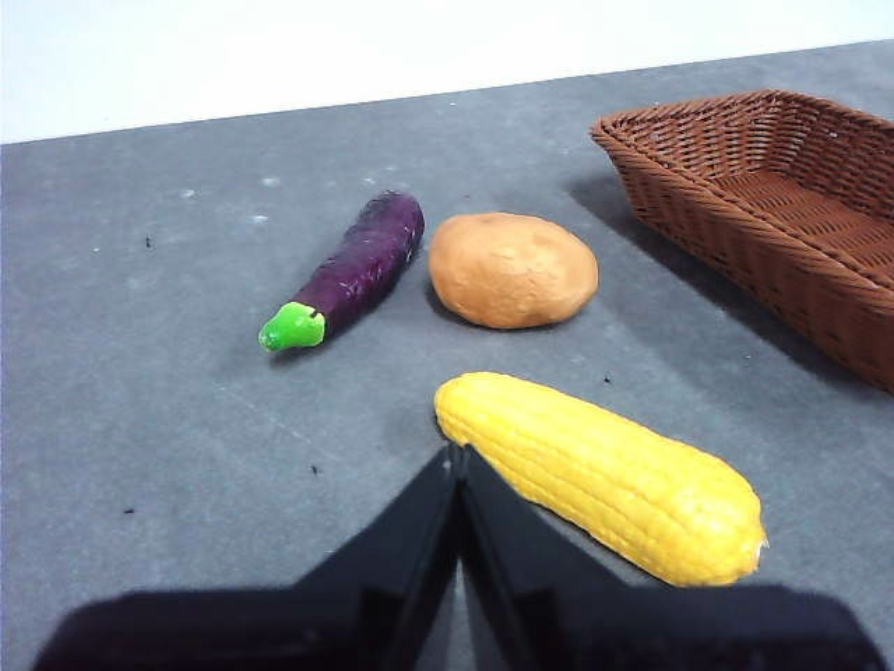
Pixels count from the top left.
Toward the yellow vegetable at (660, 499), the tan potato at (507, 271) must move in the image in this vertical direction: down.
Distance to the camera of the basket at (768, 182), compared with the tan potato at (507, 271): farther.
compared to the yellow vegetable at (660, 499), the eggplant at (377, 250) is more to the left in this shot.
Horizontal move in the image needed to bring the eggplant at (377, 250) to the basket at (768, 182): right.
